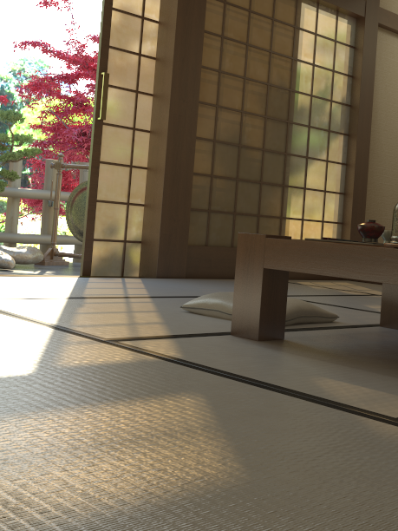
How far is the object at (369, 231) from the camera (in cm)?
276.7
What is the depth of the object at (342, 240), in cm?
286.2
